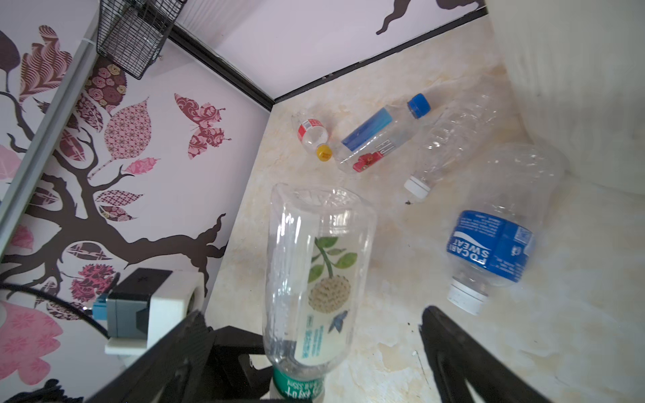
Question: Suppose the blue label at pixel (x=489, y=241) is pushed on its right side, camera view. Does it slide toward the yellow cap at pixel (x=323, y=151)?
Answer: yes

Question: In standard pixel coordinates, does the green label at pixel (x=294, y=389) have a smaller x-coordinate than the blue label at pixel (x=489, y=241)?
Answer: yes

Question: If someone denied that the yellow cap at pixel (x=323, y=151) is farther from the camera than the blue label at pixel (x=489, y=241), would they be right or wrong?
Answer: wrong

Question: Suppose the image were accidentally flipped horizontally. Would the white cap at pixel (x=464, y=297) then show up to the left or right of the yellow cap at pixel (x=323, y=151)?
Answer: left

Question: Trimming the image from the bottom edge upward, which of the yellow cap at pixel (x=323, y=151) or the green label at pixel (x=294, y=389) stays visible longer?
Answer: the yellow cap

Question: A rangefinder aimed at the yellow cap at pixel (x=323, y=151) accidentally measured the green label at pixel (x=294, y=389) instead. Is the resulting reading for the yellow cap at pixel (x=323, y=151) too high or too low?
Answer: too low

